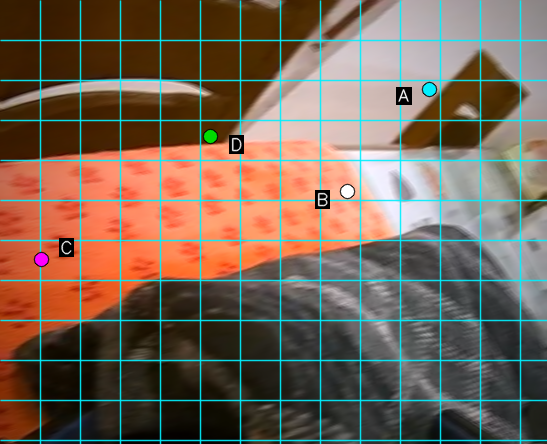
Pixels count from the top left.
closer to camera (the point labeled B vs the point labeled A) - the point labeled B
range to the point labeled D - 0.56 m
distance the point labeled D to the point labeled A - 0.76 m
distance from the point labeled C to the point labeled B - 0.24 m
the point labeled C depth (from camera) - 0.17 m
